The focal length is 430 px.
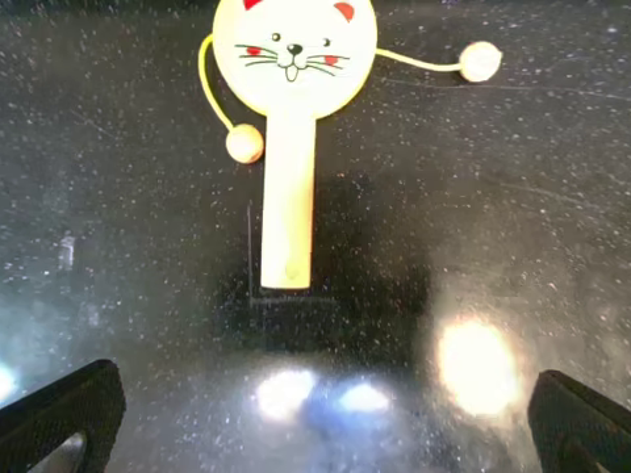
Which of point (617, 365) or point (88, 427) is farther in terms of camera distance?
point (617, 365)

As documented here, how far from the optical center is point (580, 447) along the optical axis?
7.7cm

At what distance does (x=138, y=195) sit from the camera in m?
0.142

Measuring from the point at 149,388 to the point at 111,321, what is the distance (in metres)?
0.026

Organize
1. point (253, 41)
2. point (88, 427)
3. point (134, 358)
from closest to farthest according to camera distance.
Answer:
point (88, 427), point (253, 41), point (134, 358)

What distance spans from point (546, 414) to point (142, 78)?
0.147 meters

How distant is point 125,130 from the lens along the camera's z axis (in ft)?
0.464

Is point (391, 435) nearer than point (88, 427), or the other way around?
point (88, 427)

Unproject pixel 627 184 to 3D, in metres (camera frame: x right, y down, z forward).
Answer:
(0.102, -0.017, 0.138)

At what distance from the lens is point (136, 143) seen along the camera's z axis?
141 millimetres

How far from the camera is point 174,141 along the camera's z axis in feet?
0.463

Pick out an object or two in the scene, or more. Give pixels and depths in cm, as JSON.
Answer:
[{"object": "cat-faced rattle drum", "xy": [289, 59], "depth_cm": 12.4}]

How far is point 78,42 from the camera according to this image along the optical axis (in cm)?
14.1

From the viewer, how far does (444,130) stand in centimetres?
13.9

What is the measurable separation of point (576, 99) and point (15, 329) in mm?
200

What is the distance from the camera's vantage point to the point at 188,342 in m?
0.143

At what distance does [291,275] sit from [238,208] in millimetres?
32

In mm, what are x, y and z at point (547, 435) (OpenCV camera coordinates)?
(49, 42, 88)
